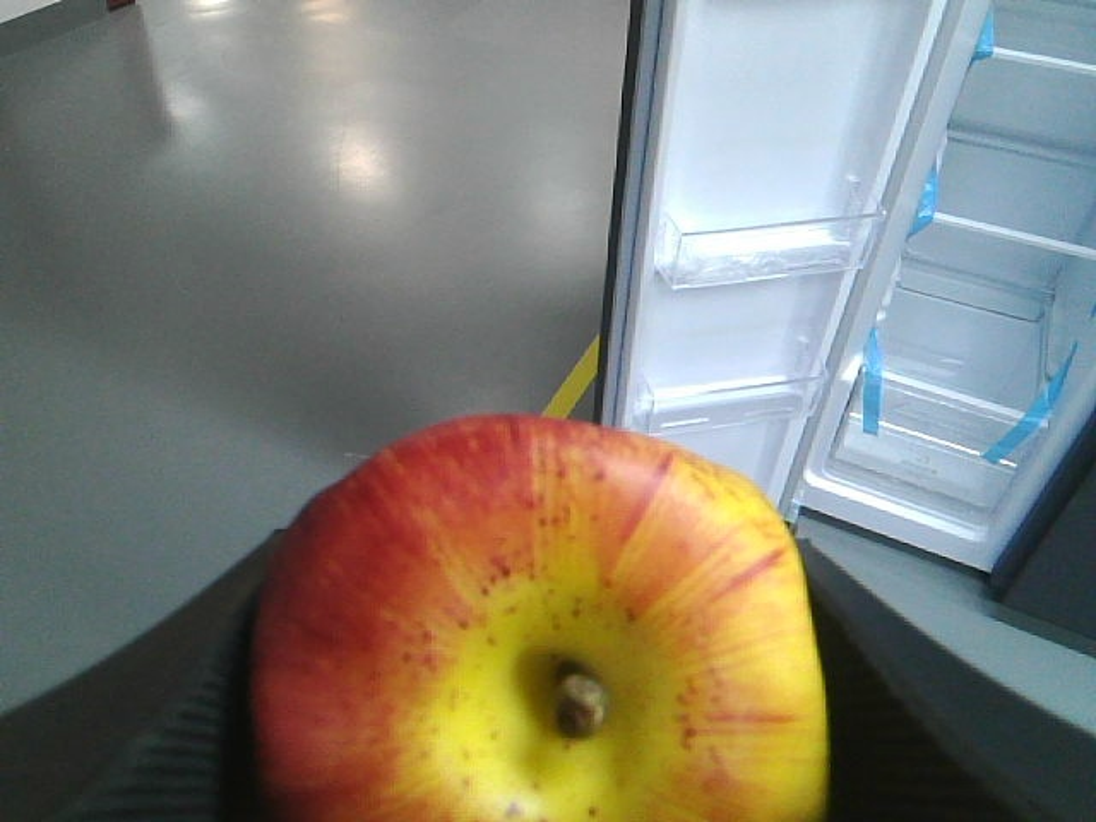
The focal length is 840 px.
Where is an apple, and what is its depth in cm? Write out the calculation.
Location: (535, 617)
Edges: (257, 618), (809, 618)
Size in pixels = 809 - 257 = 552 px
Physical size: about 6.0 cm
Depth = focal length * physical size / size in pixels = 840 * 6.0 / 552 = 9.1 cm
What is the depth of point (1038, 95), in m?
1.432
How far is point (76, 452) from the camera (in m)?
1.742
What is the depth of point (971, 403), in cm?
138.2
